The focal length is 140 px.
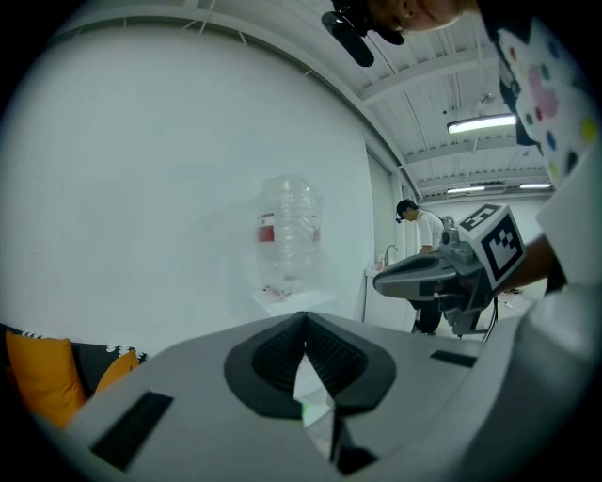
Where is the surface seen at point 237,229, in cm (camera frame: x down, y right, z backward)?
(-5.6, -27.8, -58.7)

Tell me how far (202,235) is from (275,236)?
302 millimetres

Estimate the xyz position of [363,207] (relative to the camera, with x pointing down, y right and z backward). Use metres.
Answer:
(-0.345, 0.623, -1.328)

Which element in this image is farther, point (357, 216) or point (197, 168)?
point (357, 216)

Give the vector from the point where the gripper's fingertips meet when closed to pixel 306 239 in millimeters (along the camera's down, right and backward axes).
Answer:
(-62, 10, -404)

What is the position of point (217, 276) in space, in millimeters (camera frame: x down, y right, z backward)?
(142, -344, -527)

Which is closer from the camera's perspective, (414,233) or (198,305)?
(198,305)

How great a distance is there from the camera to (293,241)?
0.494 metres

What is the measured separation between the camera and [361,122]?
1567mm

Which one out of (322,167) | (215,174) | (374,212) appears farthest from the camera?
(374,212)

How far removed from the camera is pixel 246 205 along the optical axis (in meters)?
0.614

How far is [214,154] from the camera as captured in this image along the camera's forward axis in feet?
1.691

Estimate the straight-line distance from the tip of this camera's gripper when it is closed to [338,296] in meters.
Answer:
1.025

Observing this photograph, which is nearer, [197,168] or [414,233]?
[197,168]

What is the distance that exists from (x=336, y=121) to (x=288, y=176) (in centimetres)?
120.0

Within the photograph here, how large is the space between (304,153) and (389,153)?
2.559 m

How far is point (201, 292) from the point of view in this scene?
18.94 inches

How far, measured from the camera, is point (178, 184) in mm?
429

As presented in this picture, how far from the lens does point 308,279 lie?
56.2cm

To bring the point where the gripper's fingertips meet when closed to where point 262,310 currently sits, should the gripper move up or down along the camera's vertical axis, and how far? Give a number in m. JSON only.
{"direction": "down", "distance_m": 0.182}

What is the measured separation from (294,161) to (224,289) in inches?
31.25

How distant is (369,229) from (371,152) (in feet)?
5.701

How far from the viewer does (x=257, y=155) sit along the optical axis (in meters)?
0.645

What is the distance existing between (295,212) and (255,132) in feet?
1.825

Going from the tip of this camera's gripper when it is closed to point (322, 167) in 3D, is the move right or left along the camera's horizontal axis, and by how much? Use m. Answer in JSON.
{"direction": "right", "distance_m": 0.144}

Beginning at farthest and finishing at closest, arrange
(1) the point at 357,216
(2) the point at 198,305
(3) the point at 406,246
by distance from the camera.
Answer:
1. (3) the point at 406,246
2. (1) the point at 357,216
3. (2) the point at 198,305

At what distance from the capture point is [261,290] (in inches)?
21.49
